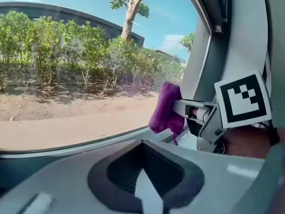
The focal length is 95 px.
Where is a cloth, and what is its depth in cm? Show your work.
Location: (165, 109)
Endpoints: (164, 129), (179, 86)
Span in pixels = √((179 - 164)² + (129 - 86)²) = 46 px
Real span ≈ 10.9 cm
Distance from the camera = focal length × real span / span in pixels = 95 × 10.9 / 46 = 22.5 cm
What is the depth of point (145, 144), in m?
0.10
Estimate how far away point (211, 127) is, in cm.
11.8
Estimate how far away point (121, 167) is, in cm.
6.9
